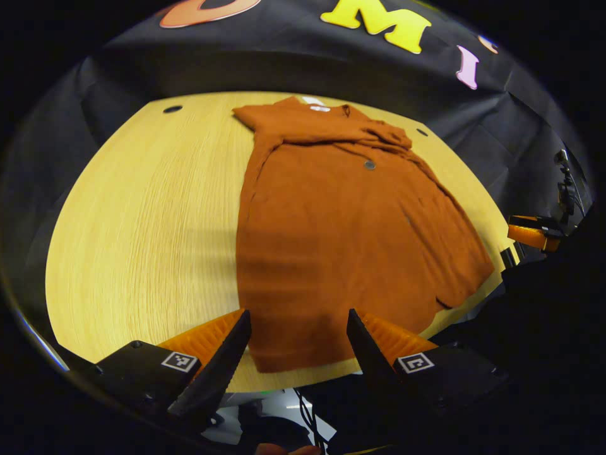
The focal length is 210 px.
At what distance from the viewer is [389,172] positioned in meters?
0.32

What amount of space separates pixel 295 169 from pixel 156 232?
0.645 feet

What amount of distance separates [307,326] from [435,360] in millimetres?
120

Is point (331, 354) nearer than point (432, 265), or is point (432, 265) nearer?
point (331, 354)

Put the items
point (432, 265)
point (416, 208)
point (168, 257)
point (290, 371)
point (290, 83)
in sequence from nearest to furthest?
point (290, 371)
point (168, 257)
point (432, 265)
point (416, 208)
point (290, 83)

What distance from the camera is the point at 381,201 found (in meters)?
0.27

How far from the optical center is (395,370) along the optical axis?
6.0cm

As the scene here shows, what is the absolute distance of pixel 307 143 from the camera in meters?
0.31

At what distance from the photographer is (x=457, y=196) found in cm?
36.5

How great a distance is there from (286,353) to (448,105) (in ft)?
3.39

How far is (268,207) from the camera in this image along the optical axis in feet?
0.72

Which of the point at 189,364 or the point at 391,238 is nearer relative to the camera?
the point at 189,364

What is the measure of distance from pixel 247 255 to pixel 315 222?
0.274 ft

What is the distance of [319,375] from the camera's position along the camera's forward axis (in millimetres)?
132

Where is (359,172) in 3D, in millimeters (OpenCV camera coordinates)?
(87, -96, 293)

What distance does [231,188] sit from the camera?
230 mm

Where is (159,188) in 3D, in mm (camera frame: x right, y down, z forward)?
(-183, -58, 206)
